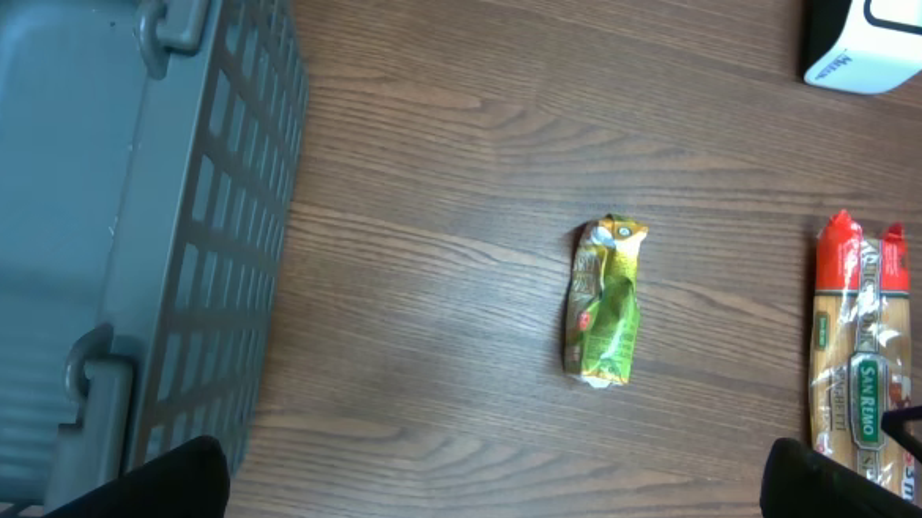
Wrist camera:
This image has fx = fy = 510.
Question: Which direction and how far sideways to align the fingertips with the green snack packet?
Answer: 3 inches right, more or less.

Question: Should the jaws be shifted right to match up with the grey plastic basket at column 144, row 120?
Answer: Nope

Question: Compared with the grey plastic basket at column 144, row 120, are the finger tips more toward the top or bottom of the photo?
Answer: The finger tips are closer to the bottom edge than the grey plastic basket at column 144, row 120.

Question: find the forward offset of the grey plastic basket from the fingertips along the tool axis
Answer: 4 inches.

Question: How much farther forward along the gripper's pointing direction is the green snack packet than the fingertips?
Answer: About 11 inches, forward only.

